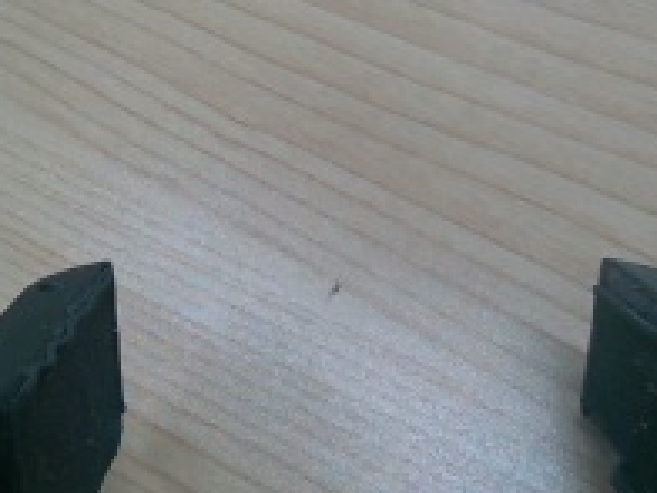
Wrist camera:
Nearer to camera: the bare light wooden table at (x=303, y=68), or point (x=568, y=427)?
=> Should be point (x=568, y=427).
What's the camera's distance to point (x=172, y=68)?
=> Its depth is about 15.2 centimeters.
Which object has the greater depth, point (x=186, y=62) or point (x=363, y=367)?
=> It would be point (x=186, y=62).
